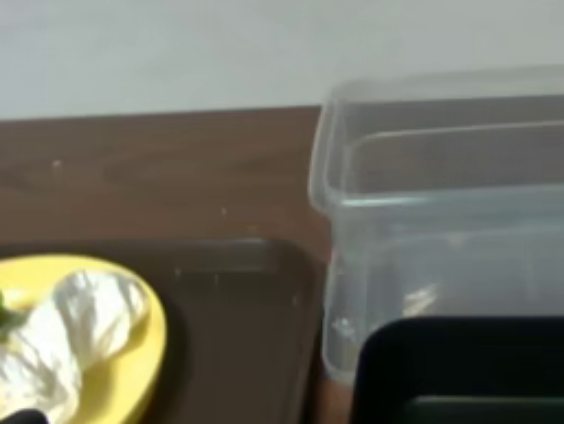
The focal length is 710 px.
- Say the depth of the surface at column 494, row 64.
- 22.7 inches, roughly.
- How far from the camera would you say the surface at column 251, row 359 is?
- The depth is 14.2 inches.
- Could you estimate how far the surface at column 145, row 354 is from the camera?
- The camera is 14.4 inches from the surface at column 145, row 354.
